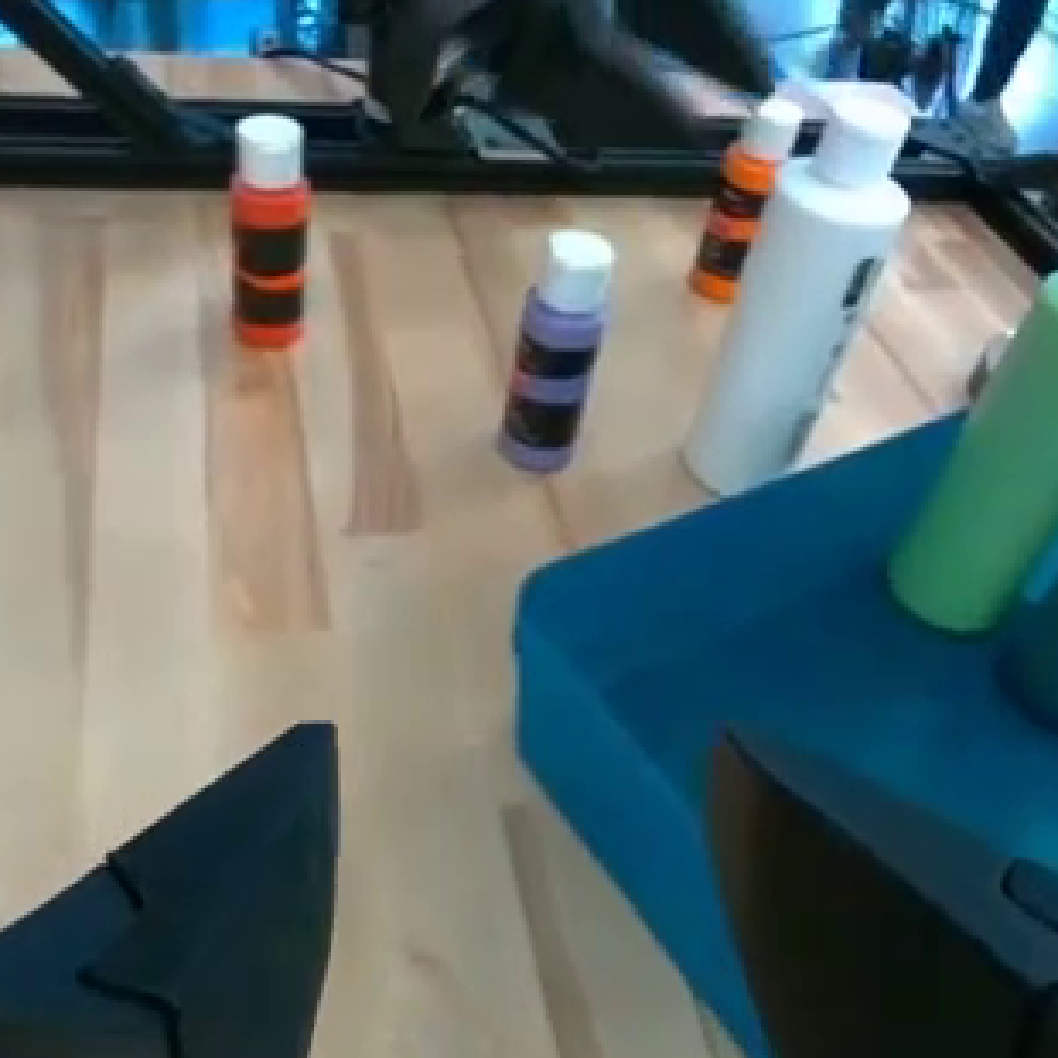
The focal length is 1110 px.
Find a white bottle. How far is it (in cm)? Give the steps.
Location: (837, 209)
Opposite edges: (744, 274), (857, 323)
Apparent span = √((857 − 744)² + (323 − 274)²) = 123 px
True span ≈ 4.6 cm
Depth = focal length × true span / apparent span = 1110 × 4.6 / 123 = 41.5 cm
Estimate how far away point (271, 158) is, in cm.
45.9
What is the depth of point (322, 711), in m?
0.380
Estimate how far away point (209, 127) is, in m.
0.601
